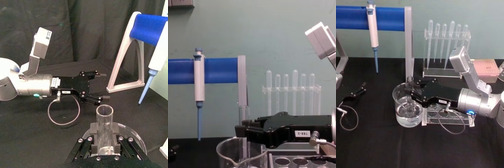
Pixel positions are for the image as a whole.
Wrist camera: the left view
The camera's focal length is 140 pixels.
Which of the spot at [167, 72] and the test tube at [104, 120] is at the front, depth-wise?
The test tube at [104, 120]
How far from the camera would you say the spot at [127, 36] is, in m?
0.430 m
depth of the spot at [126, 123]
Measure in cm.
39.5 cm
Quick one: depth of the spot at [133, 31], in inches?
16.2 in
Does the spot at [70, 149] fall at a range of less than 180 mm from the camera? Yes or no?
No
